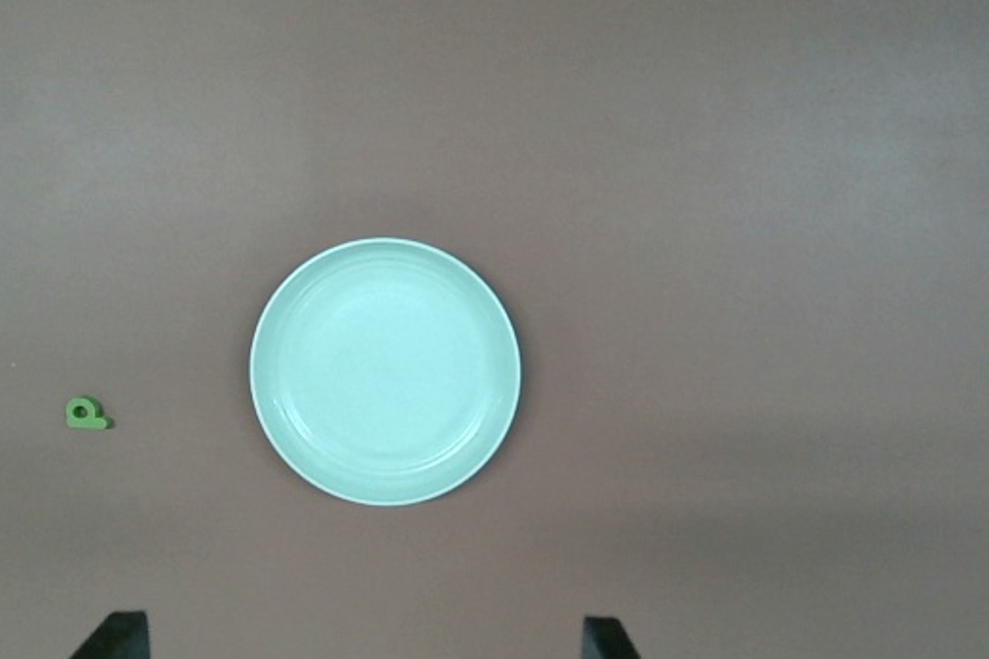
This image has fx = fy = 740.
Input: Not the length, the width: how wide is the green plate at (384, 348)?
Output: It's about 19.7cm across.
